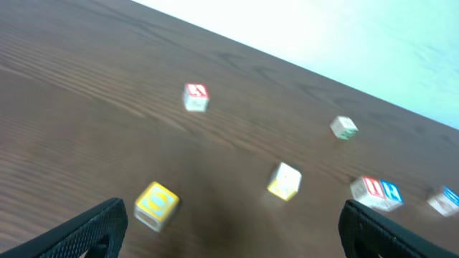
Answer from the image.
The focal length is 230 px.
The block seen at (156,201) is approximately 3.4 centimetres in width.
